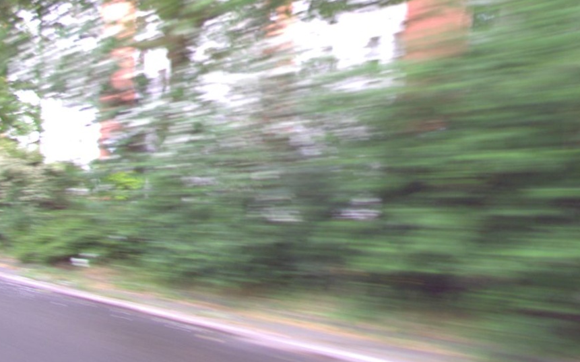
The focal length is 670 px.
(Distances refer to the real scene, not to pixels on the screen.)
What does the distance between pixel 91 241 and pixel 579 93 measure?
8.22m

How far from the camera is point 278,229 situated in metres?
8.02

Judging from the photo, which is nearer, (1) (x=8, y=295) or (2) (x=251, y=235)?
(2) (x=251, y=235)

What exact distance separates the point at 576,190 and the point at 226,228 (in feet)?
13.0

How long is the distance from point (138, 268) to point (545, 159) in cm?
700

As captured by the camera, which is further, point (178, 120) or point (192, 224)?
point (178, 120)

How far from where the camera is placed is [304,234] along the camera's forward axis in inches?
315

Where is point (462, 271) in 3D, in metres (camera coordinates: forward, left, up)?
(5.95, -1.57, -0.80)

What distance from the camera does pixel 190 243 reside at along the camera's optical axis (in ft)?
27.2

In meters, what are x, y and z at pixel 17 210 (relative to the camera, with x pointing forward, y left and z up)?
(14.38, 5.32, -0.58)

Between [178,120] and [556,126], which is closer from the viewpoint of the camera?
[556,126]

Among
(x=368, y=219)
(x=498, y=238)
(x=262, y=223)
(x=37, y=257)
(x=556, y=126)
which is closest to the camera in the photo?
(x=556, y=126)

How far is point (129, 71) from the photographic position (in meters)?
9.50

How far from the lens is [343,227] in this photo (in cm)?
650

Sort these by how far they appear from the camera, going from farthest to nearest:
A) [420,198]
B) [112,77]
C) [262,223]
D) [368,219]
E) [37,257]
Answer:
1. [37,257]
2. [112,77]
3. [262,223]
4. [368,219]
5. [420,198]

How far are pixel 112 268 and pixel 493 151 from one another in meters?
7.11

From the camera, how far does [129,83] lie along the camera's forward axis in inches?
389

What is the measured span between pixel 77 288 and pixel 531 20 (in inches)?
299

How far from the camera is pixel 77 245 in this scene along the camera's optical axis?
35.6 ft

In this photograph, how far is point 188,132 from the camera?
32.3 ft

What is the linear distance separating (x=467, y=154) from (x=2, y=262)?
10.7 meters

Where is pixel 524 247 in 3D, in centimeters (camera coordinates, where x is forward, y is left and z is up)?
(482, -175, -48)

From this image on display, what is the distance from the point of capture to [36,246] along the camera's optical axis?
12158mm
